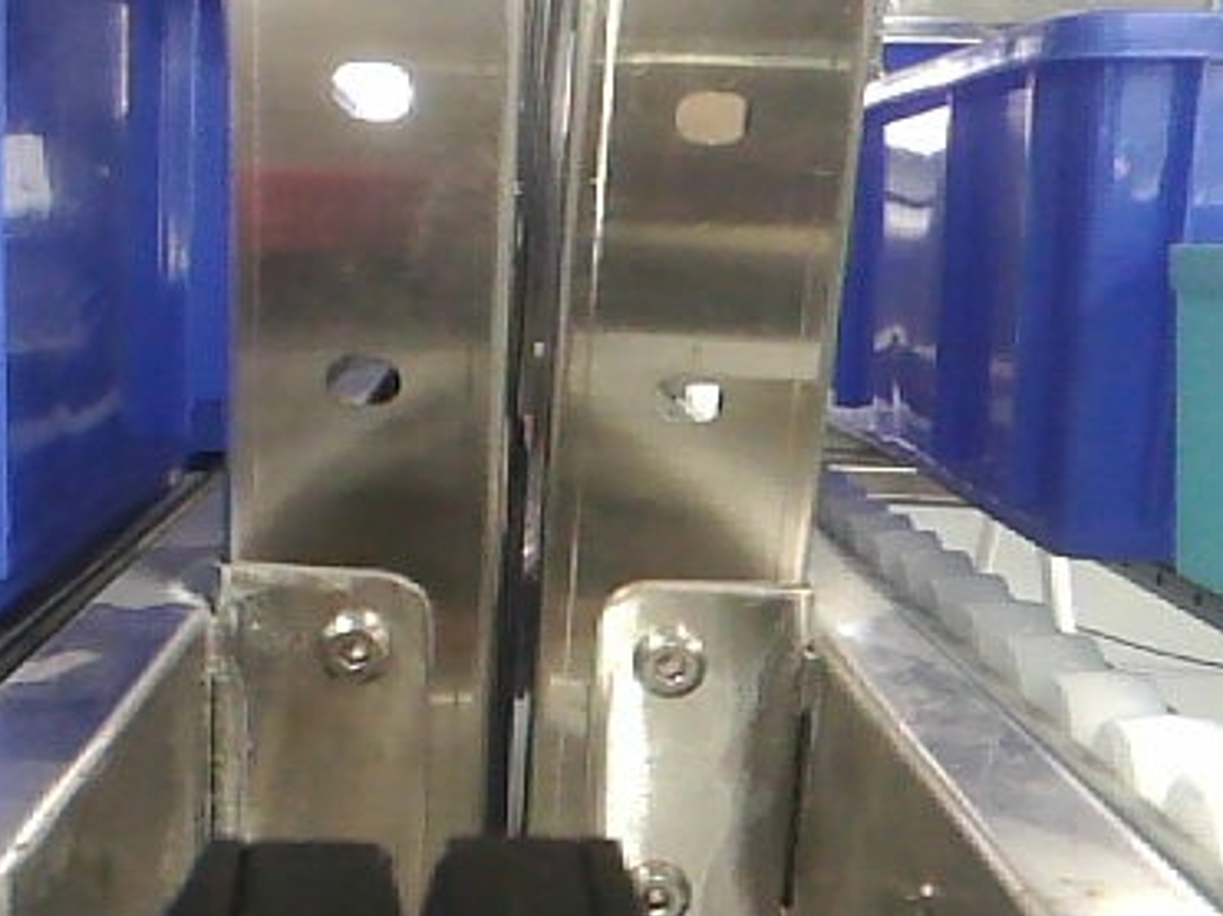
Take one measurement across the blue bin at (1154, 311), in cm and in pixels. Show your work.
Actual size ≈ 17.4 cm
Opposite edges: (1149, 559), (1161, 15)
Apparent size = sqrt((1161 - 1149)^2 + (559 - 15)^2) = 544 px
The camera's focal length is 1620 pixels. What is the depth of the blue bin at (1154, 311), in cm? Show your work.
Distance from the camera = focal length * actual size / apparent size = 1620 * 17.4 / 544 = 51.8 cm
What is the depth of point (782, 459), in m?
0.279
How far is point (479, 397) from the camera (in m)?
0.266
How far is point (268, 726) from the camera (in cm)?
28.9
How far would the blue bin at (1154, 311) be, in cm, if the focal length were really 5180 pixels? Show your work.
Distance from the camera = focal length * actual size / apparent size = 5180 * 17.4 / 544 = 165.7 cm
